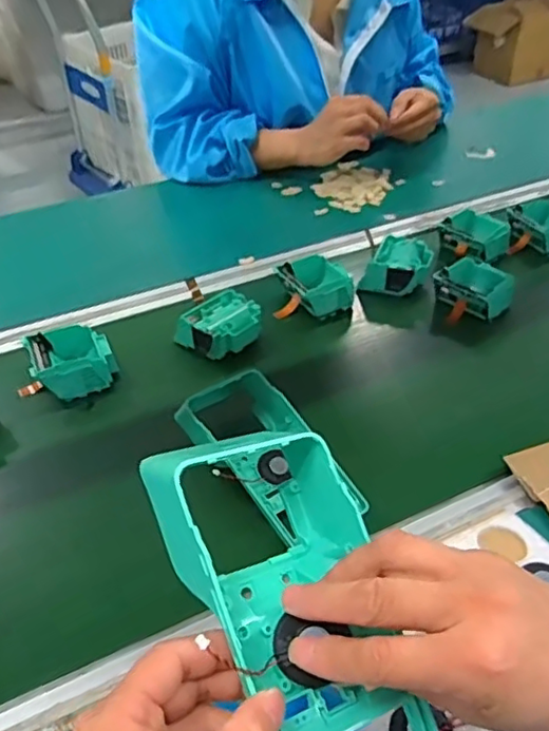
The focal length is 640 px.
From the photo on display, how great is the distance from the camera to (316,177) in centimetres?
108.2

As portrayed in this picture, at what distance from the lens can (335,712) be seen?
0.822ft

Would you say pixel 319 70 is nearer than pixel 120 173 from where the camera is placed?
Yes

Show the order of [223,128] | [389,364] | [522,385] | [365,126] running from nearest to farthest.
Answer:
1. [522,385]
2. [389,364]
3. [365,126]
4. [223,128]

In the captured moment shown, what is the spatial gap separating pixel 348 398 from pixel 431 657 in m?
0.684

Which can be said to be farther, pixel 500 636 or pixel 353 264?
pixel 353 264

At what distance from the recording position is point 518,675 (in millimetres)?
205

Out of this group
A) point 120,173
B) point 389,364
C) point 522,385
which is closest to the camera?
point 522,385

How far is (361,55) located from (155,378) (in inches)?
26.67

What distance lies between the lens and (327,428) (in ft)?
3.011

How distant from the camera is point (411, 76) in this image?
3.999ft

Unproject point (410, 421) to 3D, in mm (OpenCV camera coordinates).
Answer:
(182, 78, 851)

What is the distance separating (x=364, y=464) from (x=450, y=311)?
0.822 feet

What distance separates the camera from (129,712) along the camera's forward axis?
0.685 ft

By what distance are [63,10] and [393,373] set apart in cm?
227.2

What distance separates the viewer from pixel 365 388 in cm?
87.6

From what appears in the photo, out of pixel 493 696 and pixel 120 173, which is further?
pixel 120 173

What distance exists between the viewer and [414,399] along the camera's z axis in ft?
2.756

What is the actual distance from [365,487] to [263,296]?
0.310 m

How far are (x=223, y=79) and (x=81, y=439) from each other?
2.241 ft

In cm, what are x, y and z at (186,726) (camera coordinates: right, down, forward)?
(-3.7, 14.9, 24.2)

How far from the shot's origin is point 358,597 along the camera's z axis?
23.5 cm

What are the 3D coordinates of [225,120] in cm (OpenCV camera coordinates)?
(-7.2, -35.9, 107.5)
